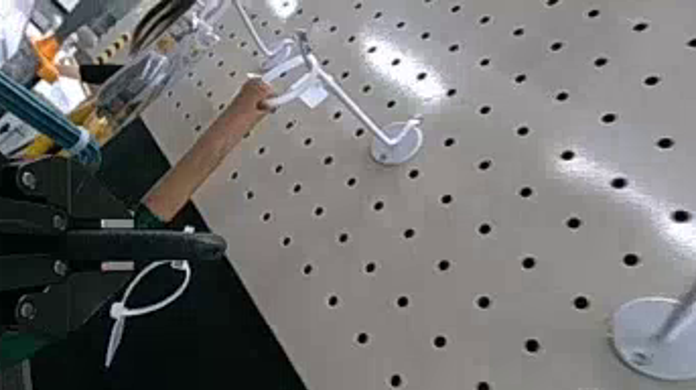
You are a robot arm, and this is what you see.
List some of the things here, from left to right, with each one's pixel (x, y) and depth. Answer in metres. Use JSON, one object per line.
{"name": "orange plastic object", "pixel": [45, 49], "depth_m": 0.441}
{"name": "clear plastic container", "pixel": [122, 98], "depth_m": 0.345}
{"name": "wooden handle", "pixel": [248, 108], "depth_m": 0.229}
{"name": "white metal stand", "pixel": [281, 51], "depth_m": 0.397}
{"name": "white zip tie", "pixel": [305, 82], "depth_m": 0.231}
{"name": "white metal stand", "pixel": [396, 143], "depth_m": 0.285}

